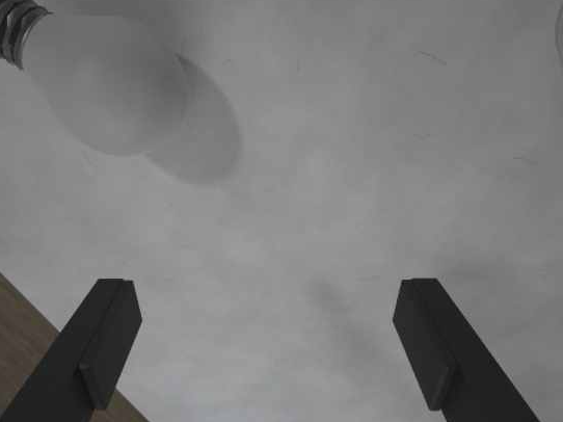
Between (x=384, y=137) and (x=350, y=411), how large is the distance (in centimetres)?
23.5

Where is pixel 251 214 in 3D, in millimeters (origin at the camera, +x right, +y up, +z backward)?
(-18, -2, -203)

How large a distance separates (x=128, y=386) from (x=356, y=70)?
29.2cm

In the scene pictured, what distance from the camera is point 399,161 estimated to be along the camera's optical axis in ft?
0.614

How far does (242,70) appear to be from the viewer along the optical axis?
0.538 ft

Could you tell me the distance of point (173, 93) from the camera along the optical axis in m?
0.133

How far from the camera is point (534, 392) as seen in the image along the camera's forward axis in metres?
0.282

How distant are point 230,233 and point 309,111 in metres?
0.085

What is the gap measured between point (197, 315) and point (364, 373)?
5.33 inches

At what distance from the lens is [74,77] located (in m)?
0.116

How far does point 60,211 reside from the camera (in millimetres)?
202

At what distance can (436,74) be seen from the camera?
166 millimetres

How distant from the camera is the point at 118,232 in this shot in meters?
0.210

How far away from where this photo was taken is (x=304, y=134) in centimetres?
18.0

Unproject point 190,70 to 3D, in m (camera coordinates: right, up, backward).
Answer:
(-0.043, 0.067, -0.164)

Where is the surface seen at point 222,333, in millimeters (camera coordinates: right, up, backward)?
(-43, -88, -253)
